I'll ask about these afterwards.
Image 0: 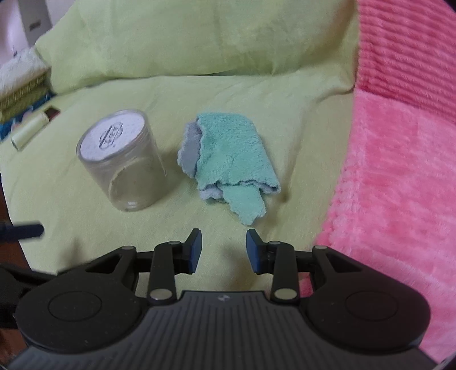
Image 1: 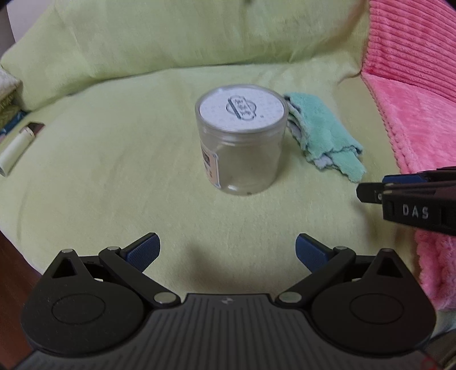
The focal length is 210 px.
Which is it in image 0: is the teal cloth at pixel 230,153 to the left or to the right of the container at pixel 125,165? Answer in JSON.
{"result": "right"}
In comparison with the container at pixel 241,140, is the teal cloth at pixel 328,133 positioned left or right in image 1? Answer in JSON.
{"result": "right"}
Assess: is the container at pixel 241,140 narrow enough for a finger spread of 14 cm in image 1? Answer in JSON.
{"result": true}
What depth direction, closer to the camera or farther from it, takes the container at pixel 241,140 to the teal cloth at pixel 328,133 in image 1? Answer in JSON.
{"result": "farther"}
